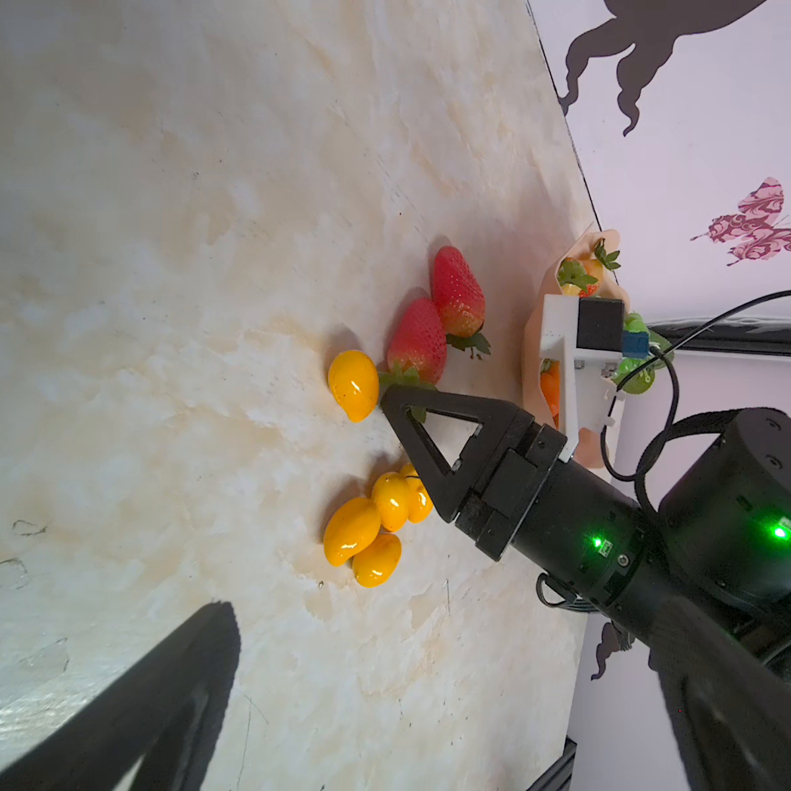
Input: Estimate the strawberry at (415, 350)'s real width, not how big it looks in the image.
1) 6.2 cm
2) 3.4 cm
3) 1.9 cm
Output: 2
Input: What is the depth value of the strawberry at (415, 350)?
1) 43.4 cm
2) 26.9 cm
Output: 2
